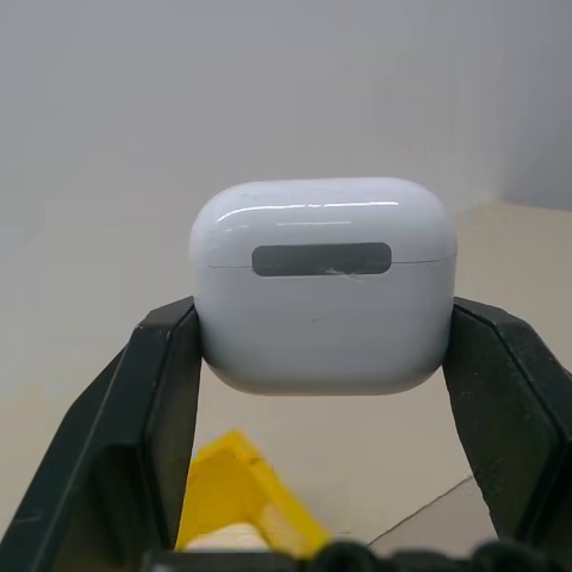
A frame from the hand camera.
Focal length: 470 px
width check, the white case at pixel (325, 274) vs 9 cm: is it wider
no
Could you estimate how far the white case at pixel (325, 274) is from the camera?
Close to 82 mm.
